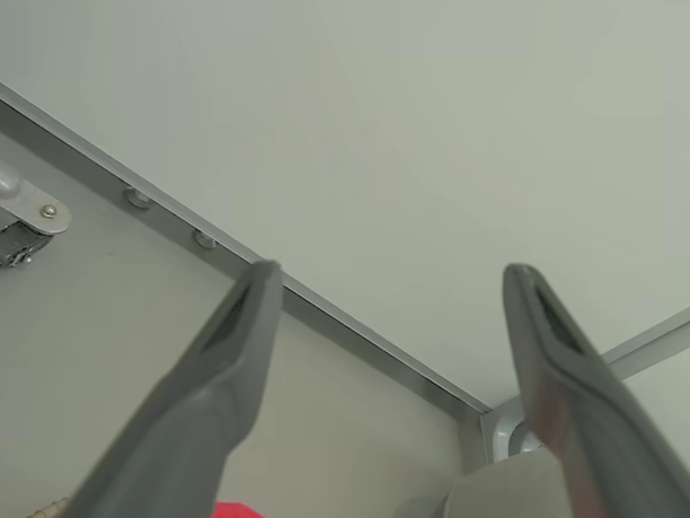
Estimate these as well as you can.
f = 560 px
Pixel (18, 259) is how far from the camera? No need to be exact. approximately 58 centimeters
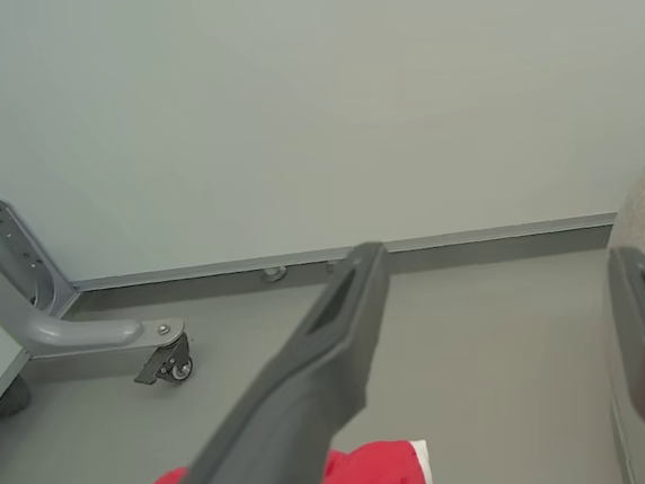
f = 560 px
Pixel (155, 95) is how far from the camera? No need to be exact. approximately 73 centimeters
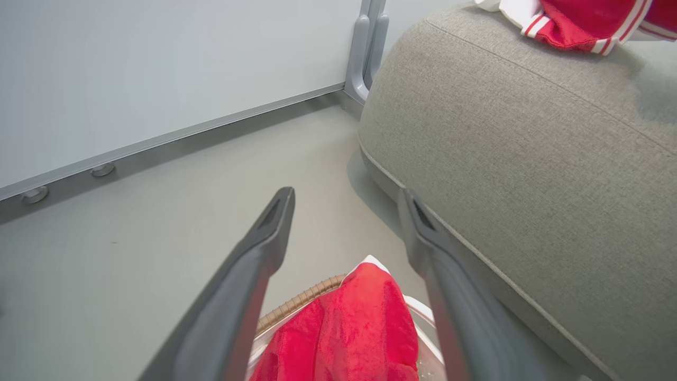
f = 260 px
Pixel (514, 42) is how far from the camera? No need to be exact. approximately 28 centimeters
